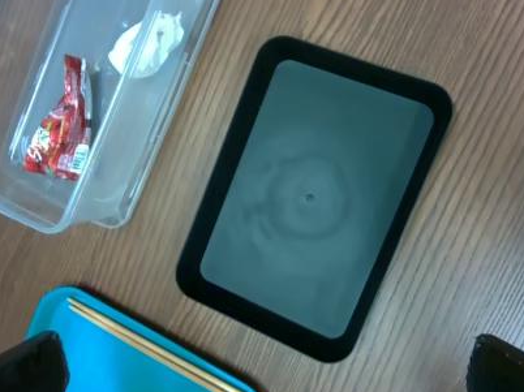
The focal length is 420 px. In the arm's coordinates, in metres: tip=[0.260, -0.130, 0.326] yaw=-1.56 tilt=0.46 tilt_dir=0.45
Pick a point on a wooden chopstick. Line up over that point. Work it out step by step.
Wooden chopstick: at (194, 373)
Where the gripper would land: (336, 232)
Gap right in the picture ≈ -0.151 m
Gap up in the picture ≈ -0.155 m
Picture right, in the arm's axes = (cos(yaw), sin(yaw)) = (cos(-1.56), sin(-1.56)) = (0.011, -1.000)
Picture up, in the arm's axes = (-sin(yaw), cos(yaw)) = (1.000, 0.011)
Move = gap right × picture right + gap up × picture up = -0.151 × (0.011, -1.000) + (-0.155) × (1.000, 0.011) = (-0.157, 0.149) m
Goal = tip + move = (0.260, -0.130) + (-0.157, 0.149) = (0.103, 0.019) m
Length of the move = √((-0.157)² + 0.149²) = 0.216 m
Lined up before the move (within 0.02 m)? 0.216 ≥ 0.02, so no
